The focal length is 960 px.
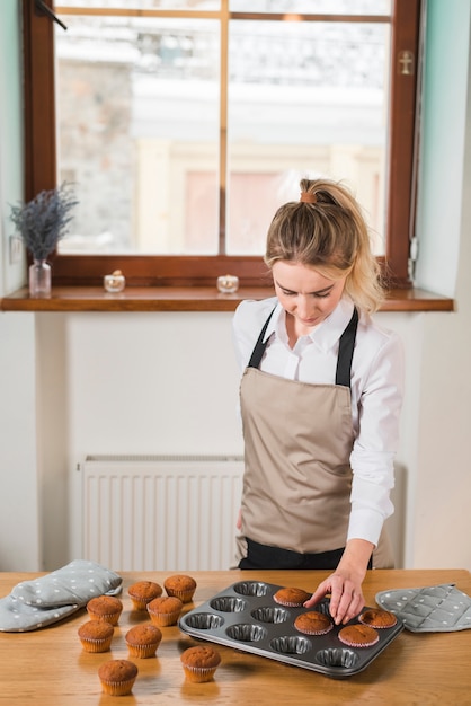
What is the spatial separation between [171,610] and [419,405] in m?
1.69

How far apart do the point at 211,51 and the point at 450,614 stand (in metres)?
2.23

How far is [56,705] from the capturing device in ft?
4.79

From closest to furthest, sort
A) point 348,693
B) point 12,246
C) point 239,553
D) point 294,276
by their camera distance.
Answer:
point 348,693
point 294,276
point 239,553
point 12,246

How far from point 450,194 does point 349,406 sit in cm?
133

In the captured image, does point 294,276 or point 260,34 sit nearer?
point 294,276

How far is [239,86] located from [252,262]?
614mm

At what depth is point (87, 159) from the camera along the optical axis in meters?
3.36

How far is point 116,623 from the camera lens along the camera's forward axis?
1736 millimetres

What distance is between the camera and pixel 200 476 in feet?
10.5

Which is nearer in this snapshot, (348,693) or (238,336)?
(348,693)

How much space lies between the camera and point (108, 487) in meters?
3.19

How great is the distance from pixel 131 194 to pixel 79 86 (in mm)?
408

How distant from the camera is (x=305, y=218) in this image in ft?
6.48

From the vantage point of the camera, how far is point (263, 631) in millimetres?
1650

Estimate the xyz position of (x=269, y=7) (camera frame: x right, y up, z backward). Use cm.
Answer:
(12, 119, -332)

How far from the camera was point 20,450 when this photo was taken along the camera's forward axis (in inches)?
124

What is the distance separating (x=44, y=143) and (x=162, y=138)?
41 centimetres

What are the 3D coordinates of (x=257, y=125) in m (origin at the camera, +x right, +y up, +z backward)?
(0.08, 0.80, -3.40)

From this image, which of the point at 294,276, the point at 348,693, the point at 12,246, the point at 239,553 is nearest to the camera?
the point at 348,693

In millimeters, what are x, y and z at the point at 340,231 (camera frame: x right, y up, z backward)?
(217, 250, -1980)

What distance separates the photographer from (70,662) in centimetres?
160
